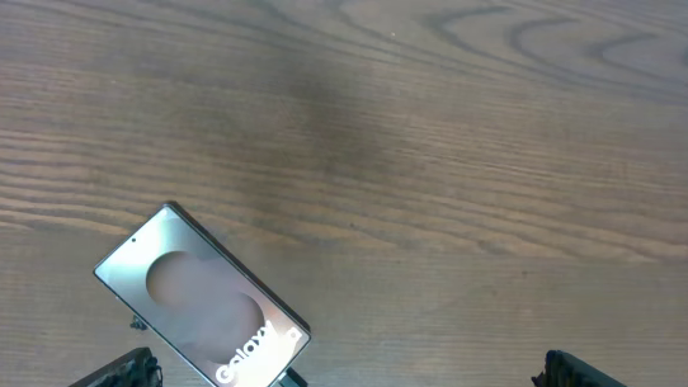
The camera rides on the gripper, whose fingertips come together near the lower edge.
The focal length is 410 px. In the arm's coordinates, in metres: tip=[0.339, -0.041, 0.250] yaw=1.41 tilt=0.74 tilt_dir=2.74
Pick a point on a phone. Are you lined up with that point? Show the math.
Phone: at (201, 308)
Spot straight below the gripper: (293, 348)
Offset right in the picture ≈ -0.075 m
Offset up in the picture ≈ 0.029 m
Picture right, in the arm's axes = (cos(yaw), sin(yaw)) = (cos(1.41), sin(1.41)) = (0.160, 0.987)
Picture up, in the arm's axes = (-sin(yaw), cos(yaw)) = (-0.987, 0.160)
Move = offset right × picture right + offset up × picture up = -0.075 × (0.160, 0.987) + 0.029 × (-0.987, 0.160) = (-0.041, -0.069) m
Goal = tip + move = (0.339, -0.041) + (-0.041, -0.069) = (0.298, -0.110) m
Length of the move = √((-0.041)² + (-0.069)²) = 0.080 m
Lined up (within 0.02 m)? 0.080 ≥ 0.02, so no
